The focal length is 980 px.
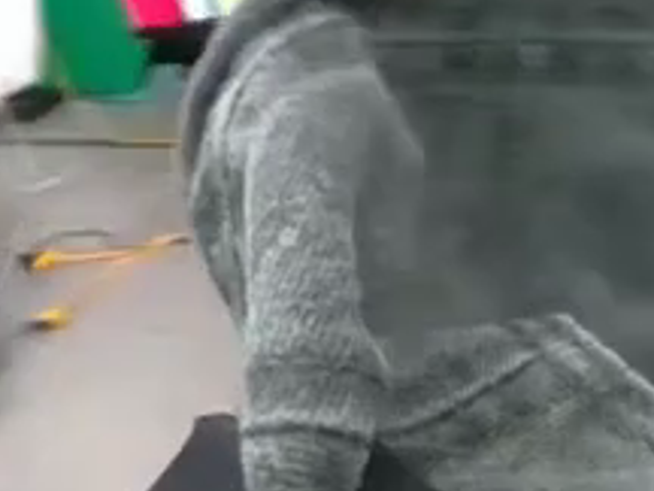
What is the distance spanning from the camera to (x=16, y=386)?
9.081 feet

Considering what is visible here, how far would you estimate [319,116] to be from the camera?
0.105m

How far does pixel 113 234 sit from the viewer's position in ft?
11.522

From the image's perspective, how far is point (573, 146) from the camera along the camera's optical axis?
0.436ft

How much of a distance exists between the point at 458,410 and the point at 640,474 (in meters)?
0.022

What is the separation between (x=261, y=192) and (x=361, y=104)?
16 millimetres

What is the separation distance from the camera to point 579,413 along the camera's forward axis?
117 mm

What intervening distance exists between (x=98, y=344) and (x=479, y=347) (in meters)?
2.869

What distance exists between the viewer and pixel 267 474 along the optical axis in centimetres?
8.4

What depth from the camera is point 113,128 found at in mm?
4402

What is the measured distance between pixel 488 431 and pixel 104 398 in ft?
8.523

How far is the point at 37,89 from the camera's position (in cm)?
457.8

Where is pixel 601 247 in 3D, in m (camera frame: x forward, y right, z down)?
(0.136, 0.035, 0.000)

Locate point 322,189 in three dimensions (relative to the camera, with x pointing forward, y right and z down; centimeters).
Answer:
(10.0, -0.1, -0.6)

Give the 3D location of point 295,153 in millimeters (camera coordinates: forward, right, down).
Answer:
(103, -4, -9)

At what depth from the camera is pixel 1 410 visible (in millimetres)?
2685
